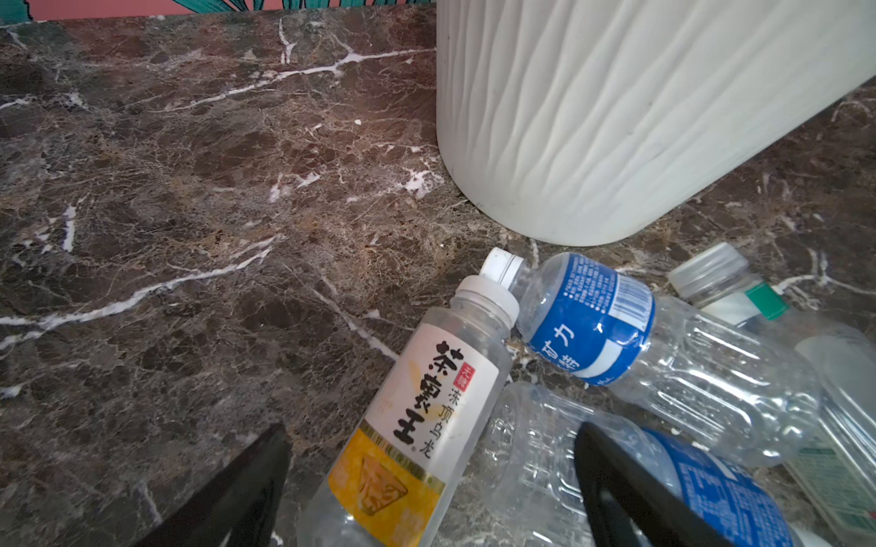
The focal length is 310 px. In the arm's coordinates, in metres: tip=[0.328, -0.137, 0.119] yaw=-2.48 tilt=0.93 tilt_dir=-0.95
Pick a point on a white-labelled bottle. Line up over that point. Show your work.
White-labelled bottle: at (381, 498)
Where the gripper would land: (420, 436)
Gap right in the image ≈ -0.016 m
Gap up in the image ≈ -0.022 m
Image right, in the arm's axes = (cos(yaw), sin(yaw)) = (cos(-2.48), sin(-2.48)) = (-0.789, -0.614)
Image up, in the arm's axes = (-sin(yaw), cos(yaw)) = (0.614, -0.789)
Move = gap right × image right + gap up × image up = -0.016 × (-0.789, -0.614) + (-0.022) × (0.614, -0.789) = (-0.001, 0.027) m
Target = tip + move = (0.328, -0.137) + (-0.001, 0.027) = (0.327, -0.110) m
Distance to move = √((-0.001)² + 0.027²) = 0.027 m
Lined up already (within 0.02 m)? 0.027 ≥ 0.02, so no
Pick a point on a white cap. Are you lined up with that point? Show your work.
White cap: at (500, 266)
Where the gripper would land: (420, 436)
Gap right in the image ≈ 0.049 m
Gap up in the image ≈ 0.086 m
Image right, in the arm's axes = (cos(yaw), sin(yaw)) = (cos(-2.48), sin(-2.48)) = (-0.789, -0.614)
Image up, in the arm's axes = (-sin(yaw), cos(yaw)) = (0.614, -0.789)
Move = gap right × image right + gap up × image up = 0.049 × (-0.789, -0.614) + 0.086 × (0.614, -0.789) = (0.014, -0.098) m
Target = tip + move = (0.328, -0.137) + (0.014, -0.098) = (0.342, -0.235) m
Distance to move = √(0.014² + (-0.098)²) = 0.099 m
Lined up (within 0.02 m)? 0.099 ≥ 0.02, so no
